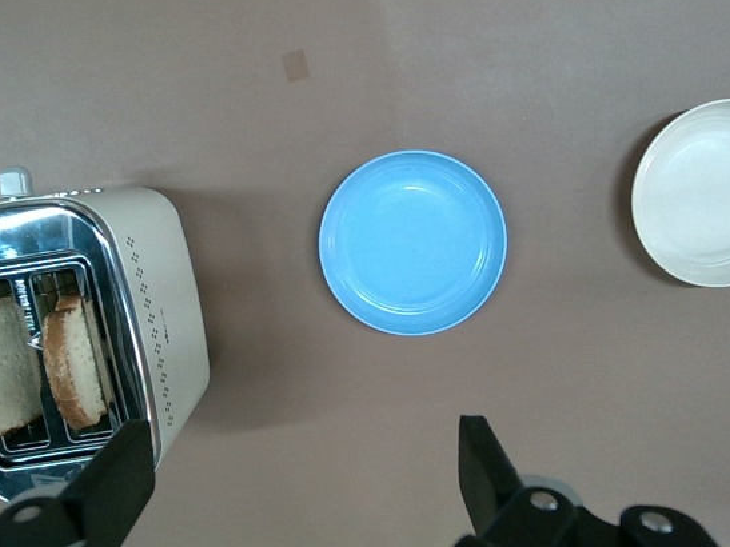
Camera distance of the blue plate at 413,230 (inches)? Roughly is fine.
Estimated at 22 in.
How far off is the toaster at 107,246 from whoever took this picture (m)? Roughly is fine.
0.39 m or so.
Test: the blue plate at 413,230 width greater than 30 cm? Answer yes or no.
no
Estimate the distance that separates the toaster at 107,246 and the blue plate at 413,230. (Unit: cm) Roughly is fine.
Roughly 31 cm.
